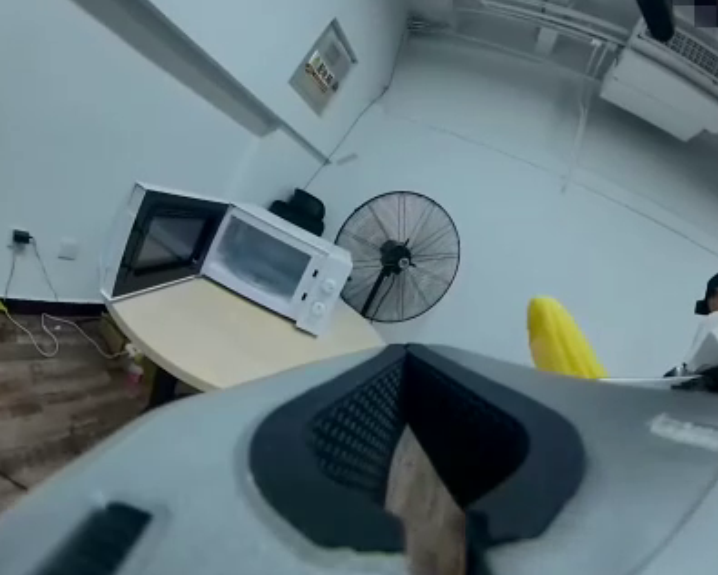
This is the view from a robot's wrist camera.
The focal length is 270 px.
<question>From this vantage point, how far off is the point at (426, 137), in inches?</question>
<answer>77.2 inches</answer>
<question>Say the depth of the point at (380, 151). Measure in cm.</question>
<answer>208.9 centimetres</answer>
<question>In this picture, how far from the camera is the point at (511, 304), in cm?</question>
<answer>183.4 centimetres</answer>
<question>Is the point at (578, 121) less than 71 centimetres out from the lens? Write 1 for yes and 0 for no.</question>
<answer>0</answer>
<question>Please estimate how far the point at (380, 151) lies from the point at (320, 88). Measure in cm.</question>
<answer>72.9 centimetres</answer>
